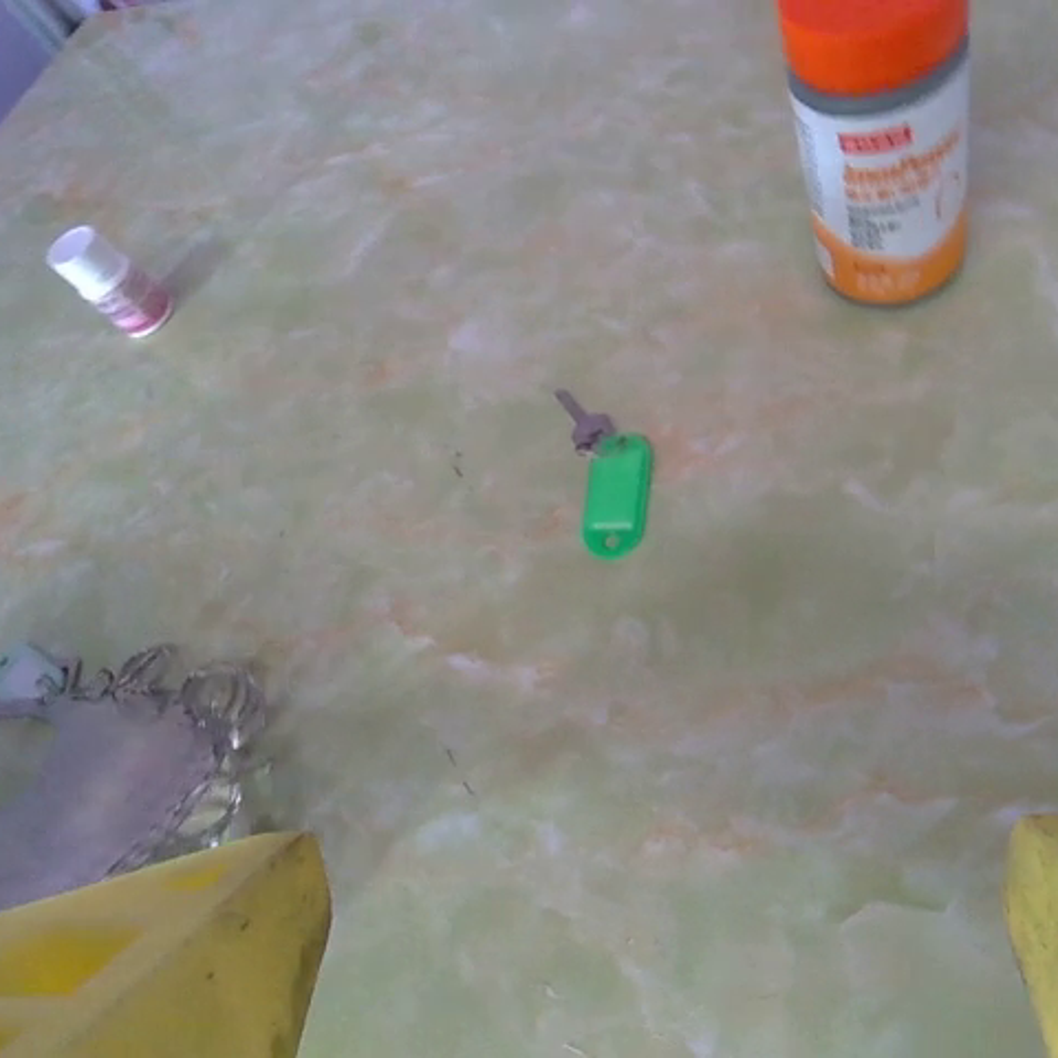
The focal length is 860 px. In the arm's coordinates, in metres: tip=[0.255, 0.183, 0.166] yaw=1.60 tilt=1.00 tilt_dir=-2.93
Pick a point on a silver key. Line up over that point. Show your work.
Silver key: pixel (589, 424)
Going straight down, the gripper lands at: (836, 967)
Gap right in the picture: about -0.068 m
Gap up in the picture: about 0.187 m
Picture right, in the arm's axes = (cos(yaw), sin(yaw)) = (cos(1.60), sin(1.60)) = (-0.029, 1.000)
Picture up, in the arm's axes = (-sin(yaw), cos(yaw)) = (-1.000, -0.029)
Move = gap right * picture right + gap up * picture up = -0.068 * (-0.029, 1.000) + 0.187 * (-1.000, -0.029) = (-0.185, -0.073) m
Goal = tip + move = (0.255, 0.183) + (-0.185, -0.073) = (0.070, 0.110) m
Length of the move = sqrt((-0.185)^2 + (-0.073)^2) = 0.199 m
Lined up already (within 0.02 m)? 0.199 >= 0.02, so no
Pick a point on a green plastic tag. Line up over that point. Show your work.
Green plastic tag: pixel (620, 468)
Going straight down, the gripper lands at: (836, 967)
Gap right in the picture: about -0.055 m
Gap up in the picture: about 0.162 m
Picture right, in the arm's axes = (cos(yaw), sin(yaw)) = (cos(1.60), sin(1.60)) = (-0.029, 1.000)
Picture up, in the arm's axes = (-sin(yaw), cos(yaw)) = (-1.000, -0.029)
Move = gap right * picture right + gap up * picture up = -0.055 * (-0.029, 1.000) + 0.162 * (-1.000, -0.029) = (-0.160, -0.060) m
Goal = tip + move = (0.255, 0.183) + (-0.160, -0.060) = (0.095, 0.123) m
Length of the move = sqrt((-0.160)^2 + (-0.060)^2) = 0.171 m
Lined up already (within 0.02 m)? 0.171 >= 0.02, so no
